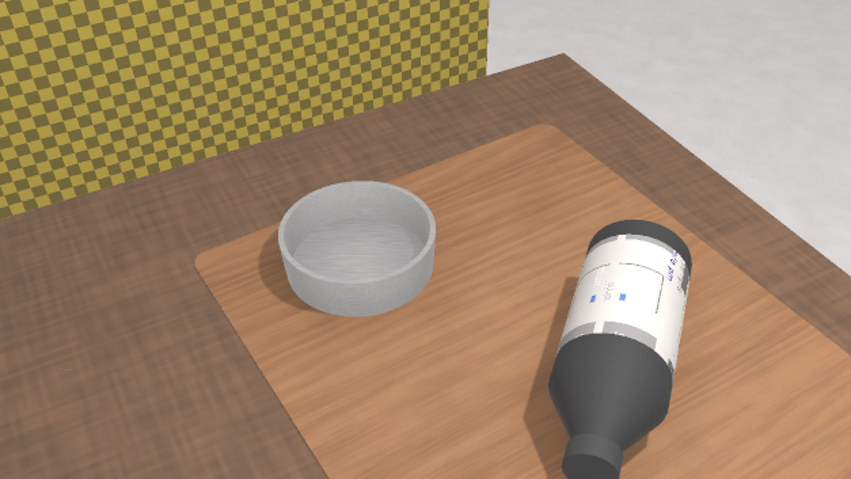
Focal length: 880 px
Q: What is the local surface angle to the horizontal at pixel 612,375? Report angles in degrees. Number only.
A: 31
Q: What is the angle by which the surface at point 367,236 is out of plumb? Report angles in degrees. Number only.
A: 90
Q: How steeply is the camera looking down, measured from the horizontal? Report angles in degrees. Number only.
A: 41
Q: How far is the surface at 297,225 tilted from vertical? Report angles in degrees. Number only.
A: 4
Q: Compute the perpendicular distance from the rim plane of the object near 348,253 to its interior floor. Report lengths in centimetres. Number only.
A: 3
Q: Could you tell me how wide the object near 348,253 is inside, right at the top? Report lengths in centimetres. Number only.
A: 10
